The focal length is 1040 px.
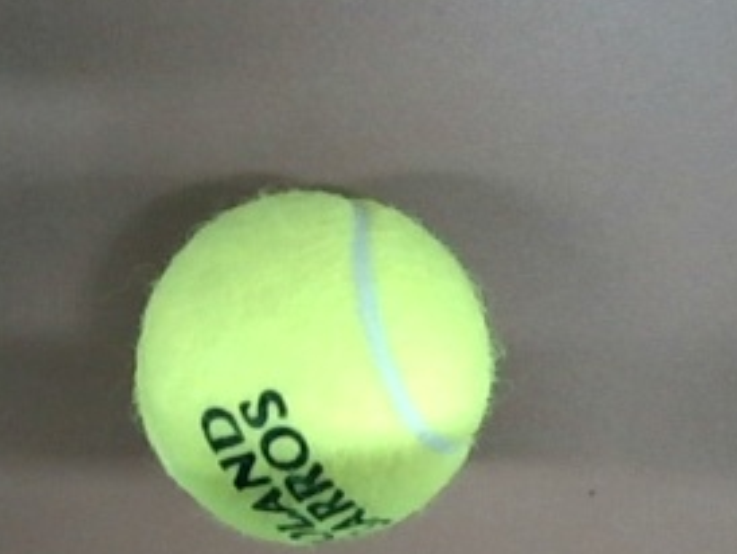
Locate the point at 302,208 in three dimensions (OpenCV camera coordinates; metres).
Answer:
(-0.012, -0.013, 0.193)

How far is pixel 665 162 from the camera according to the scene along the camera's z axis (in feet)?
0.747

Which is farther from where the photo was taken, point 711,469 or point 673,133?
point 711,469

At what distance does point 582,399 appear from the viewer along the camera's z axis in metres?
0.246

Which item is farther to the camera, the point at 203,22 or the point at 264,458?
the point at 203,22

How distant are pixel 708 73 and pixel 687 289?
4.8 centimetres

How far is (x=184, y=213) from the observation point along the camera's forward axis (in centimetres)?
22.7

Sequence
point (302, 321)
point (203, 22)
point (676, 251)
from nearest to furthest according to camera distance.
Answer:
point (302, 321)
point (203, 22)
point (676, 251)

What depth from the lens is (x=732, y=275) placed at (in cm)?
23.7

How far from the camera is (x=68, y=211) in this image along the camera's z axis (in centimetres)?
22.6

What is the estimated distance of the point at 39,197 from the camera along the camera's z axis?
0.736 ft

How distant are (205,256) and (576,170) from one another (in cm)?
8.6

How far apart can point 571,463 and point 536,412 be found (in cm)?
1.6

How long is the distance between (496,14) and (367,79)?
2.9cm

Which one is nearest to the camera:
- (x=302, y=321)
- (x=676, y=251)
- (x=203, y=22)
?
(x=302, y=321)

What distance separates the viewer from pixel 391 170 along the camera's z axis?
0.742 ft

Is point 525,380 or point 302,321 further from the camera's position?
point 525,380

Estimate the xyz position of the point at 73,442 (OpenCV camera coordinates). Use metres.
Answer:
(-0.071, 0.039, 0.245)

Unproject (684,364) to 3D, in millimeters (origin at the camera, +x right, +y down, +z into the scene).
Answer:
(72, 20, 244)

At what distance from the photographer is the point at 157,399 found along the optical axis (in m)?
0.188

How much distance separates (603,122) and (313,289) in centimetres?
8.2

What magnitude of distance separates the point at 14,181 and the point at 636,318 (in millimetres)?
142

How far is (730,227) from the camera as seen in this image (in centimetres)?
23.3
